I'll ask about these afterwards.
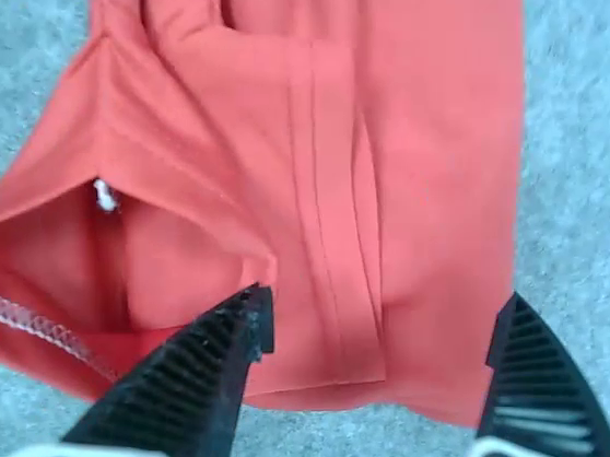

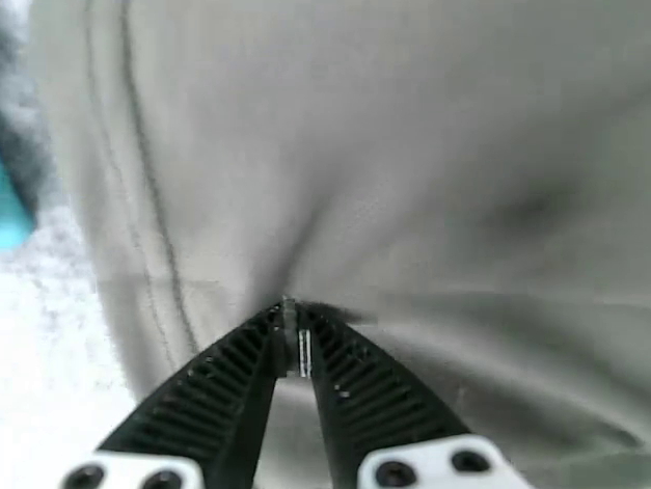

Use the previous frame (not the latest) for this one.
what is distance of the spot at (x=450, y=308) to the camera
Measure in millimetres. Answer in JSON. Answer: {"result_mm": 165}
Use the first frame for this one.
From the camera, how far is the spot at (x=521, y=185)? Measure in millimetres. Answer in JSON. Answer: {"result_mm": 180}
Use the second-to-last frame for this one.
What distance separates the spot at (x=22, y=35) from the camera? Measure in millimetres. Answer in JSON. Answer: {"result_mm": 147}
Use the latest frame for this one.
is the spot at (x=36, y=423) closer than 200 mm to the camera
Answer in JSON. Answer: {"result": true}
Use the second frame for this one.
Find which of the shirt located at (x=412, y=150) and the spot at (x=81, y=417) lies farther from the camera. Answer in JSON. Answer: {"result": "spot at (x=81, y=417)"}
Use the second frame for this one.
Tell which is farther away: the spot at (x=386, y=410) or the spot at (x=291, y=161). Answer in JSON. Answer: {"result": "spot at (x=291, y=161)"}
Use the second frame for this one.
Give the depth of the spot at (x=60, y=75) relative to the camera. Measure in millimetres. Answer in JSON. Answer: {"result_mm": 105}
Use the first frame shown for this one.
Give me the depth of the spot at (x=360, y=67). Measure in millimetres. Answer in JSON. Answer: {"result_mm": 151}
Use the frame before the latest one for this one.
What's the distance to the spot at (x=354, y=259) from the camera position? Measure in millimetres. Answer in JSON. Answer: {"result_mm": 157}
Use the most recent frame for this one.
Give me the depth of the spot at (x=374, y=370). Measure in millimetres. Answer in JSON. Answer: {"result_mm": 122}
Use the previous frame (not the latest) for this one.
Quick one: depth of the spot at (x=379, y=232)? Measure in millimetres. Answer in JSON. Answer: {"result_mm": 159}
